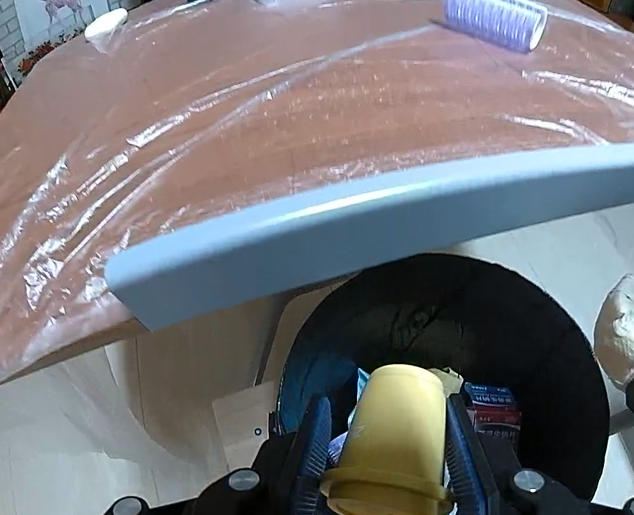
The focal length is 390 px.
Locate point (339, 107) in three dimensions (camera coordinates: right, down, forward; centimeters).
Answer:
(0.9, -7.3, 18.1)

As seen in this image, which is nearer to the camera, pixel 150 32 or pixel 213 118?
pixel 213 118

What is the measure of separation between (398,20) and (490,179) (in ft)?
0.669

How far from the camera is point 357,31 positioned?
243 mm

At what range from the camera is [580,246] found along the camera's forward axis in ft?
3.219

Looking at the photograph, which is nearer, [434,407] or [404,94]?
[434,407]

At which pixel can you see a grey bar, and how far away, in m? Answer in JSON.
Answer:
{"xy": [388, 216], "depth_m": 0.124}

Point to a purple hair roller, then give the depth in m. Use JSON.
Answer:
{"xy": [493, 18], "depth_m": 0.218}

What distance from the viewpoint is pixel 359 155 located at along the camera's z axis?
0.519 ft

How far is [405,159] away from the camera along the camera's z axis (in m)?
0.155

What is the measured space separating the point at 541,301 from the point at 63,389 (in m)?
0.414

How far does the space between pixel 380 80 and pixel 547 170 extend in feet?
0.357

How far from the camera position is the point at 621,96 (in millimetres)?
195

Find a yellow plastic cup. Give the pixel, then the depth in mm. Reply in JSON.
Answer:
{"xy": [394, 446], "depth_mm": 86}

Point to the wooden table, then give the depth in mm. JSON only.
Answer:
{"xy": [292, 109], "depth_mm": 184}

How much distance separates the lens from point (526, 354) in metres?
0.295

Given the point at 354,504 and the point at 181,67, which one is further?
the point at 181,67

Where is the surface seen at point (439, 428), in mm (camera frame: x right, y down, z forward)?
(32, 45, 93)

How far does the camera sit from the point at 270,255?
0.406 ft

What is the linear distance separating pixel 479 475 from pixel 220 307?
3.96 inches

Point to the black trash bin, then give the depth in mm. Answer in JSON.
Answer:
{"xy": [541, 345], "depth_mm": 277}

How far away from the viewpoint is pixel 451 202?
0.409 ft
